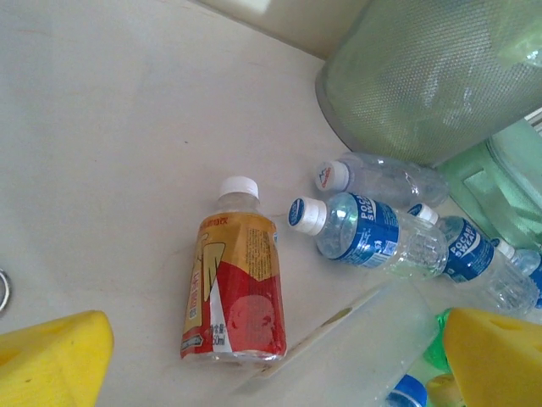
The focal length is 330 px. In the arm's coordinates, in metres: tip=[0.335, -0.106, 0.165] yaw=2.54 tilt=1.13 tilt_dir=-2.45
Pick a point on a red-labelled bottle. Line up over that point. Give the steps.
Red-labelled bottle: at (238, 289)
Going straight down, the gripper lands at: (153, 382)
Gap right in the image ≈ 0.028 m
Gap up in the image ≈ 0.044 m
Image right, in the arm's axes = (cos(yaw), sin(yaw)) = (cos(2.54), sin(2.54)) = (-0.824, 0.566)
Image up, in the arm's axes = (-sin(yaw), cos(yaw)) = (-0.566, -0.824)
Move = gap right * image right + gap up * image up = 0.028 * (-0.824, 0.566) + 0.044 * (-0.566, -0.824) = (-0.048, -0.020) m
Target = tip + move = (0.335, -0.106) + (-0.048, -0.020) = (0.287, -0.126) m
Distance to move = sqrt((-0.048)^2 + (-0.020)^2) = 0.052 m
Lined up before the move (within 0.02 m)? 0.052 >= 0.02, so no
